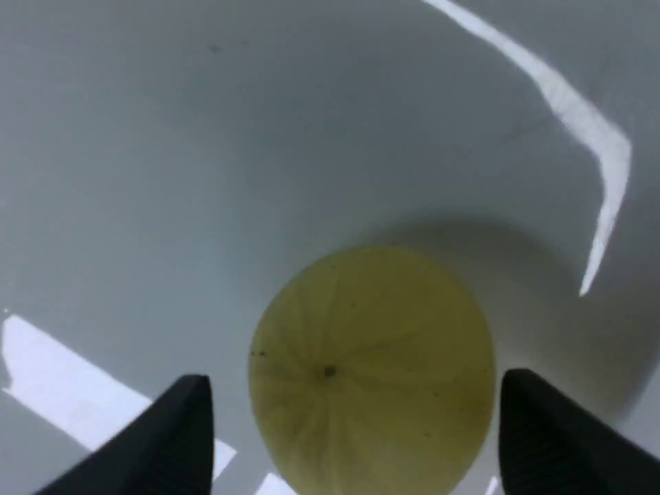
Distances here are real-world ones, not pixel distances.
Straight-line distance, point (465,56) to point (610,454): 89 mm.
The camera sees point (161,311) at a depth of 167 mm.
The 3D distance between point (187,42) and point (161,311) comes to 70 mm.
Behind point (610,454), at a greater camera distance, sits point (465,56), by 55 mm.
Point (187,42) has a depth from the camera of 158 mm.
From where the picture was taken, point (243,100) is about 156 mm away.
